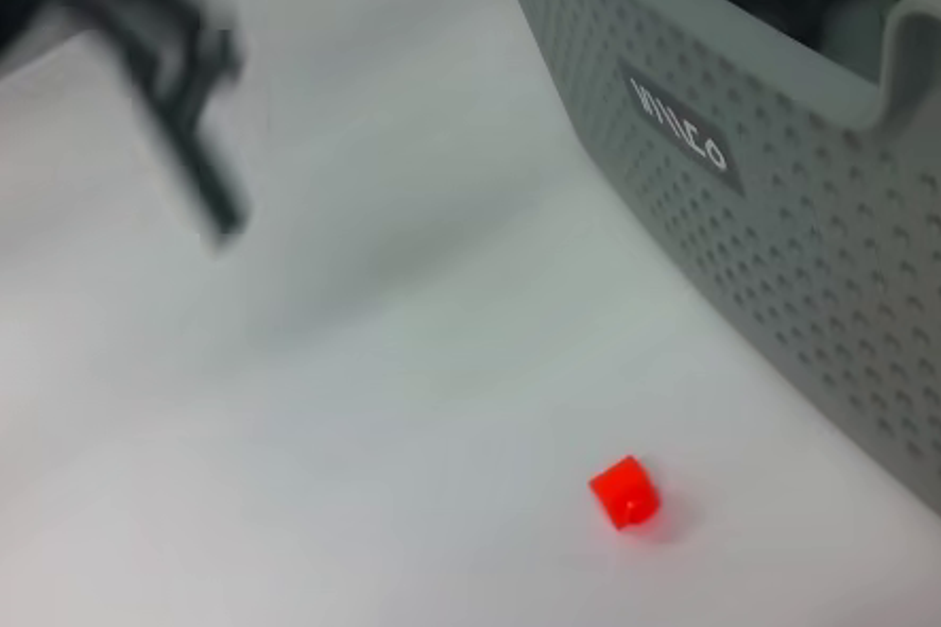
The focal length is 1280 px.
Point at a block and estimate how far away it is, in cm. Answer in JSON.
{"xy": [623, 496], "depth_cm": 36.5}
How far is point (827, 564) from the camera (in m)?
0.341
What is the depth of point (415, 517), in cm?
40.8
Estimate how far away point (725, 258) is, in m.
0.358
